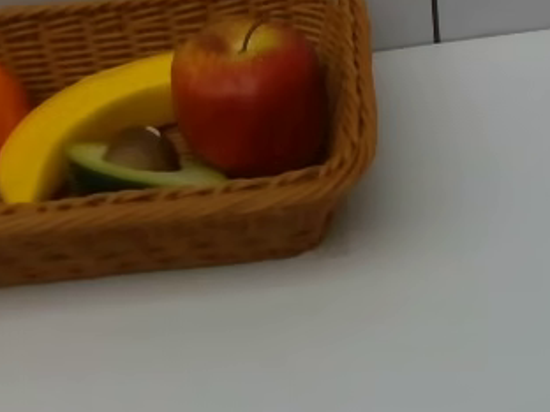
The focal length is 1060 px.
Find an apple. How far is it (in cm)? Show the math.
Pixel: (249, 95)
Endpoints: (173, 107), (326, 86)
Size in pixels = √((326 - 173)² + (107 - 86)²) = 154 px
True size ≈ 7.7 cm
Distance = focal length × true size / size in pixels = 1060 × 7.7 / 154 = 53.0 cm
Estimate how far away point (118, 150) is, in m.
0.524
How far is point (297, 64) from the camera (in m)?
0.520
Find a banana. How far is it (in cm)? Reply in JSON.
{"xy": [76, 118], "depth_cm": 56.6}
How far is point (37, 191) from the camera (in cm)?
54.3
